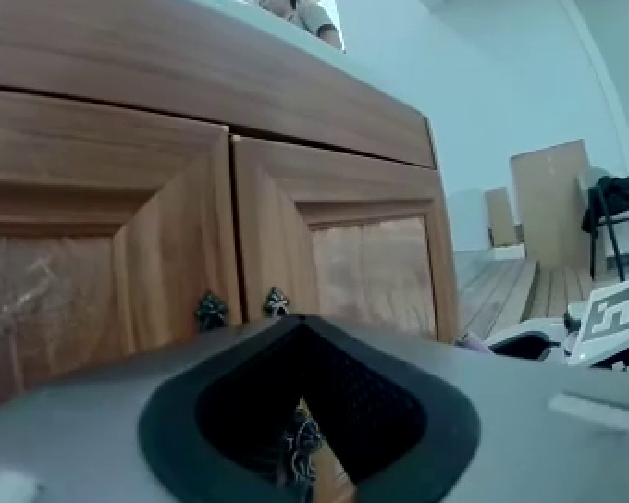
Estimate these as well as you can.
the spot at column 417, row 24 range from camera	226.7 cm
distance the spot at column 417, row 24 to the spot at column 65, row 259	345.6 cm
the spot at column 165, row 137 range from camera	10.4 cm
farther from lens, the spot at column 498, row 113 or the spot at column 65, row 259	the spot at column 498, row 113
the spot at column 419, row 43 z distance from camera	232.1 cm
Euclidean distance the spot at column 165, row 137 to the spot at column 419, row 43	328.0 cm
